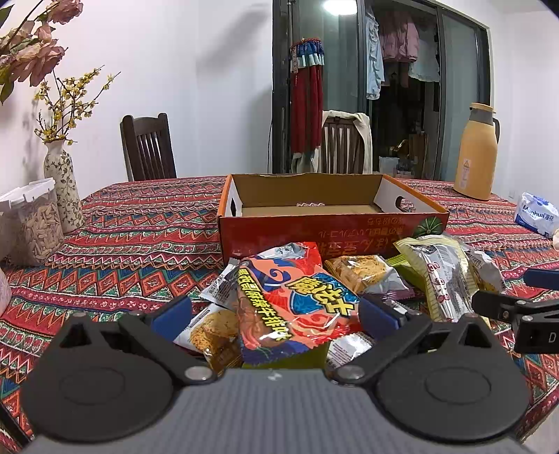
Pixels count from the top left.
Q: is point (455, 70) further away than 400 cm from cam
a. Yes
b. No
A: b
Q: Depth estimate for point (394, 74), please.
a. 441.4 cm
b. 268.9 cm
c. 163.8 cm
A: b
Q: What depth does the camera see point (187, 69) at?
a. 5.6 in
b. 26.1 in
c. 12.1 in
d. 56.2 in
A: d
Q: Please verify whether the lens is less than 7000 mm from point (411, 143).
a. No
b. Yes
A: b
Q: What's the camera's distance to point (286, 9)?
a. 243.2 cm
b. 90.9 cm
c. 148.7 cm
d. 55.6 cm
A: c
